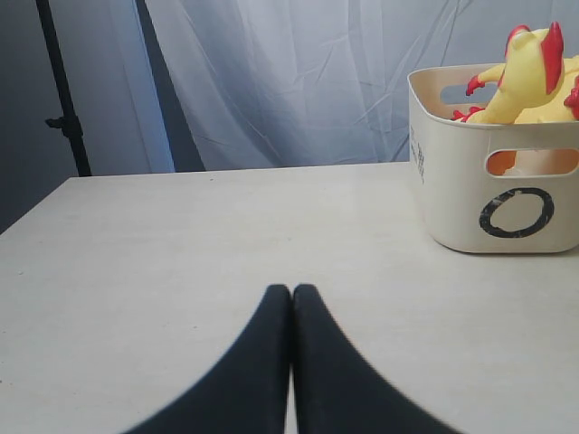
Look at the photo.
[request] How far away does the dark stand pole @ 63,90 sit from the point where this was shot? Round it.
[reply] 79 centimeters
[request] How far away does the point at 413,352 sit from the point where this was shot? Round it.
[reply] 36 centimeters
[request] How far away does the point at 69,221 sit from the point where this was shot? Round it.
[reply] 60 centimeters
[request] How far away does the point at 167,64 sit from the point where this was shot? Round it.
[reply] 92 centimeters
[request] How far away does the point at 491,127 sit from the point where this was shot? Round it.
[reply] 39 centimeters
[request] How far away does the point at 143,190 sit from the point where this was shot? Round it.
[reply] 68 centimeters
